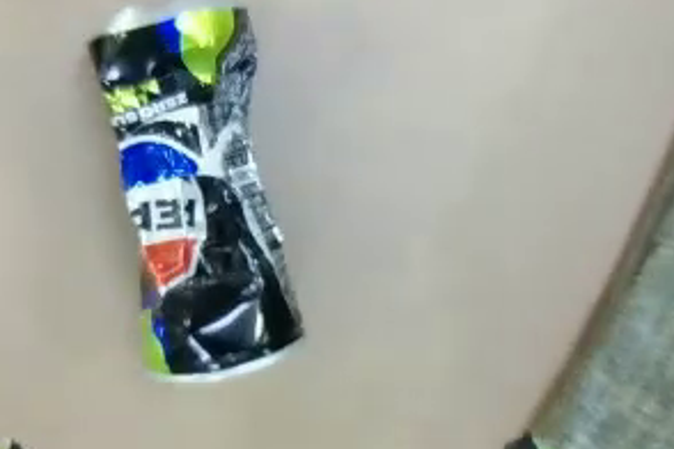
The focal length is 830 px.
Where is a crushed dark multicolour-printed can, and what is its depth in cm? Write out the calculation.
Position in the image: (193, 198)
Opposite edges: (166, 8), (227, 374)
Apparent size = √((227 − 166)² + (374 − 8)²) = 371 px
Actual size ≈ 10.7 cm
Depth = focal length × actual size / apparent size = 830 × 10.7 / 371 = 23.9 cm
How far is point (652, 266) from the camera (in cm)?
27.1
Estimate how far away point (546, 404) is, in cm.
29.4
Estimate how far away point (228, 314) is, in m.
0.241
